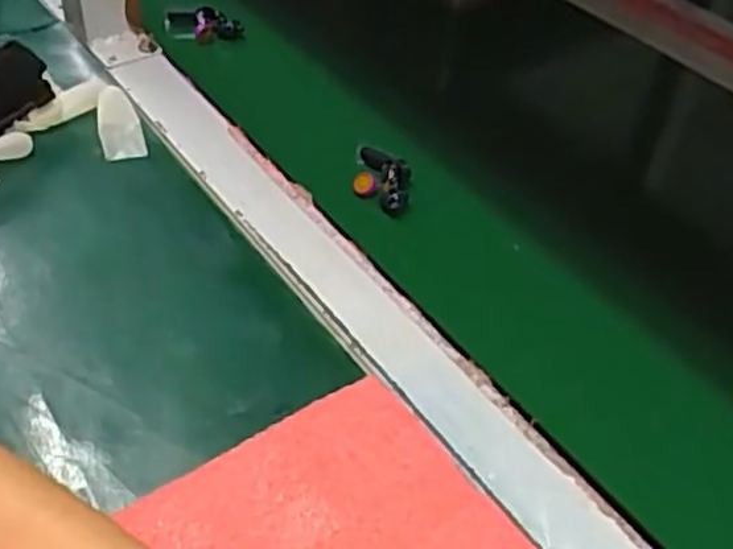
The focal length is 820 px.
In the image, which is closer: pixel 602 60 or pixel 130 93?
pixel 130 93

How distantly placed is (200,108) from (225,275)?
0.483 ft

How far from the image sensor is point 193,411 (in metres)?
0.340

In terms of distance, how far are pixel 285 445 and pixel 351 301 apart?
0.294 ft

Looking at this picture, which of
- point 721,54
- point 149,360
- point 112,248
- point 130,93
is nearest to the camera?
point 149,360

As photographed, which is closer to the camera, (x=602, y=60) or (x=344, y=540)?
(x=344, y=540)

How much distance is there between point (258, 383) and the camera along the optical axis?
13.75 inches

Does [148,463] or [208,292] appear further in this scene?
[208,292]

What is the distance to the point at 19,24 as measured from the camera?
1.869 ft

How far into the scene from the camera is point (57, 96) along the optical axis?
47.9 centimetres

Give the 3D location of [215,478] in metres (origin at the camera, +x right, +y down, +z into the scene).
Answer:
(-0.056, 0.076, 0.305)

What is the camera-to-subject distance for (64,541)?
22.6 cm

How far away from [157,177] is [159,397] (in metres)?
0.156

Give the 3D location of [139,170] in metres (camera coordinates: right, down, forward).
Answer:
(-0.128, -0.058, 0.458)

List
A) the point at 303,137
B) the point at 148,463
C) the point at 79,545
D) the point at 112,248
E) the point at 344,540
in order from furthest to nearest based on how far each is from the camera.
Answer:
1. the point at 303,137
2. the point at 112,248
3. the point at 148,463
4. the point at 344,540
5. the point at 79,545

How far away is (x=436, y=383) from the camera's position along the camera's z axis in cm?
34.8

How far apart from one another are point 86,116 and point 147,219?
10.1 centimetres

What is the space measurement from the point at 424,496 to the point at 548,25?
46.5cm

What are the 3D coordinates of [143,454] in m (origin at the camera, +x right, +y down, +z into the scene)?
(-0.089, 0.072, 0.324)

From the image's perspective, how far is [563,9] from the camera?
64.1 cm

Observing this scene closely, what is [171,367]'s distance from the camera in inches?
13.98

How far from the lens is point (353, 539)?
28.9 cm
